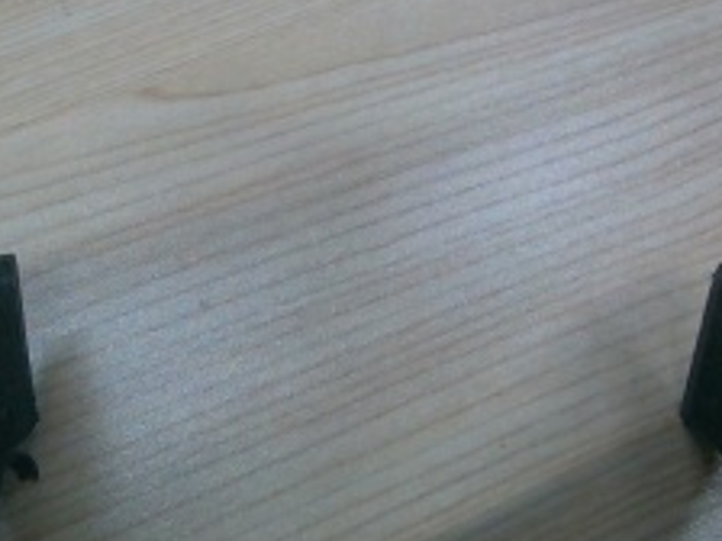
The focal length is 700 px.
Q1. Need depth of pixel [556, 107] from the camera. Give it in cm. Digits only.
A1. 13.4

Q2. Is pixel [172, 127] more than 21 cm from where the picture was taken?
A2. No.

Q3. 20 cm: is pixel [182, 352] farther than that from the camera?
A3. No.

Q4. i need the depth for pixel [414, 136]
Give it in cm. Digits only.
A4. 12.8

Q5. pixel [143, 365] further than 22 cm from cam
A5. No.

Q6. Range to pixel [346, 462] (cm)? Digits only.
A6. 10.5

